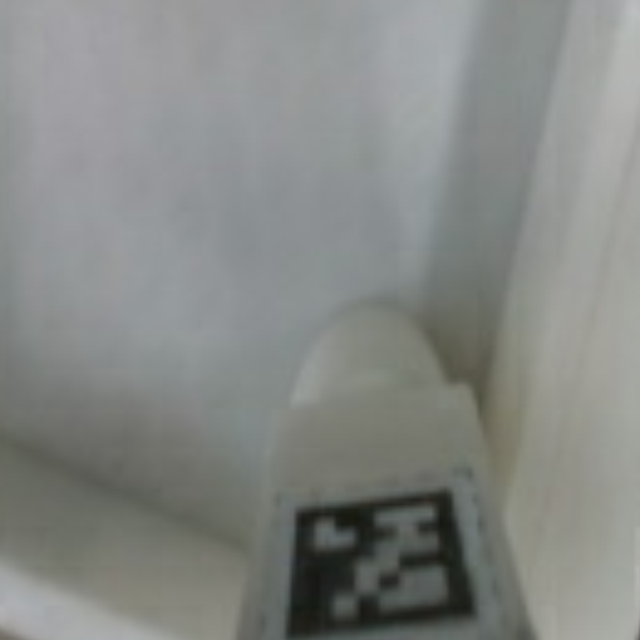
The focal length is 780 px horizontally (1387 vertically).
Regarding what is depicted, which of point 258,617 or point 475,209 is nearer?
point 258,617

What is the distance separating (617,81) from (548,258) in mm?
19

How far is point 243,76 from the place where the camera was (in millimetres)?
141

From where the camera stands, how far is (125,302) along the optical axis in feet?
0.482

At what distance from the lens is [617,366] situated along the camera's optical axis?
121mm

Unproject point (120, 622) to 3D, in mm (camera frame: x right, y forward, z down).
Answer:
(-33, 128, 28)

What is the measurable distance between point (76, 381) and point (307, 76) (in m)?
0.054

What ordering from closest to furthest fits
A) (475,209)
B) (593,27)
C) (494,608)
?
(494,608), (593,27), (475,209)

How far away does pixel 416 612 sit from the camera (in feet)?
0.258

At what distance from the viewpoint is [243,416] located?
149mm

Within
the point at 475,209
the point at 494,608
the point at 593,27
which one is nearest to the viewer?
the point at 494,608

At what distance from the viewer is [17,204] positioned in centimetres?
14.5

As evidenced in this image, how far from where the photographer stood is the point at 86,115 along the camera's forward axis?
0.142 meters

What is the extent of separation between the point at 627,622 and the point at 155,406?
8.8 cm

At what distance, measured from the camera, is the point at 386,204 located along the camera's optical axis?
14.3cm

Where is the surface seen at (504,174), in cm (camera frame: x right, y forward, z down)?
(3.4, 14.2, -1.5)

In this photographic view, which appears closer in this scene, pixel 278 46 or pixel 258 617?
pixel 258 617

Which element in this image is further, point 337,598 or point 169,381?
point 169,381

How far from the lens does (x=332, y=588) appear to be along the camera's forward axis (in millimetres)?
83

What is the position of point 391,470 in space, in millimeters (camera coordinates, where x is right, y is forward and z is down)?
(9, 100, 11)

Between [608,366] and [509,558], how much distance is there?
4.6cm

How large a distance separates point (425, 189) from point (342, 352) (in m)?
0.024
